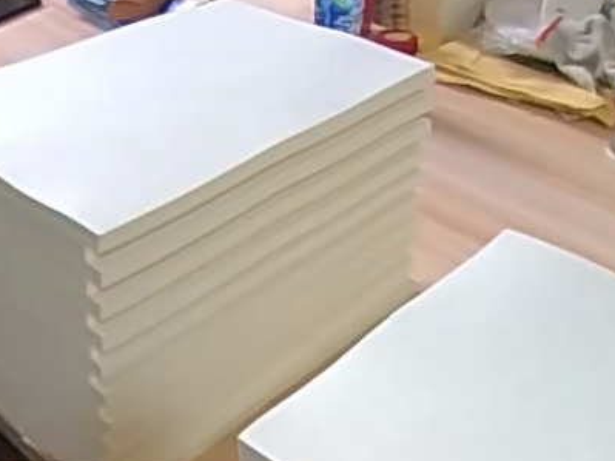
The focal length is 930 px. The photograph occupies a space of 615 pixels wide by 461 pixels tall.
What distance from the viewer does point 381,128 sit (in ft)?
2.632

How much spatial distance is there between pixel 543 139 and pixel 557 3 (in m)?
0.283

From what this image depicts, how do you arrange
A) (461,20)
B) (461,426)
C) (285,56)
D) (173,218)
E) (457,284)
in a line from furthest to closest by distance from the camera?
1. (461,20)
2. (285,56)
3. (173,218)
4. (457,284)
5. (461,426)

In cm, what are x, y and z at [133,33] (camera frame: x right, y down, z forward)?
(-15.7, -18.0, 86.6)

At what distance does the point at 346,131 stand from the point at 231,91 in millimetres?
99

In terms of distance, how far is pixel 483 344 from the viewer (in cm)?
55.6

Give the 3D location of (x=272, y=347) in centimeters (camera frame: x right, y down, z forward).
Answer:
(-2.8, 9.5, 77.7)

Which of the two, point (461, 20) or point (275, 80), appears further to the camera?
point (461, 20)

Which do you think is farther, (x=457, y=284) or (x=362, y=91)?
(x=362, y=91)

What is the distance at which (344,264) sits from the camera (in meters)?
0.825

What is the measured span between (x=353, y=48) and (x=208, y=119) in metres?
0.174

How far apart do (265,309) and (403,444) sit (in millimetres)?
270

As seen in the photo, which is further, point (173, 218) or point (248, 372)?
point (248, 372)

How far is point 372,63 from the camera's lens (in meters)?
0.804

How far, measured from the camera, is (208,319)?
718 millimetres

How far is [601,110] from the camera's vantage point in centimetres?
124.9

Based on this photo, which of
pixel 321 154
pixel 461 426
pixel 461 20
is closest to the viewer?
pixel 461 426

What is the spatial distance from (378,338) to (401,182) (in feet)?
1.075

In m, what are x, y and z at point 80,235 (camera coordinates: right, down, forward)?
(-0.142, 0.002, 0.612)

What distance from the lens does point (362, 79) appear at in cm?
78.0

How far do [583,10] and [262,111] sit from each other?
775mm

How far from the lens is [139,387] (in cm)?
68.4

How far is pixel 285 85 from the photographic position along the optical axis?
77.3 centimetres
